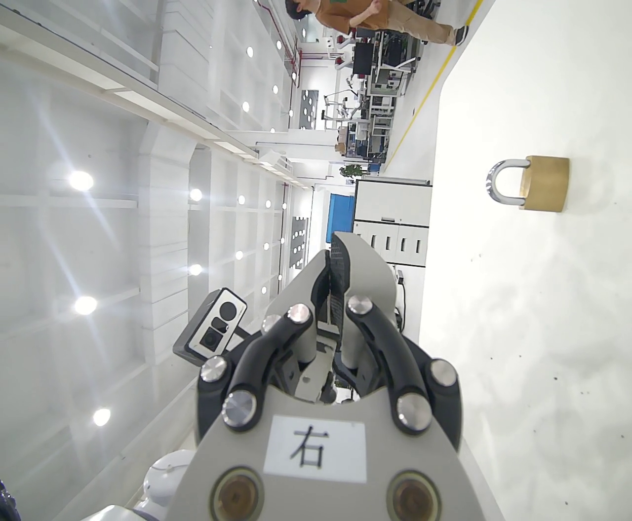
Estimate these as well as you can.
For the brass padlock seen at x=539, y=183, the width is 1.7 inches.
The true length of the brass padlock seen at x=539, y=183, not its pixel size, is 2.5 inches.
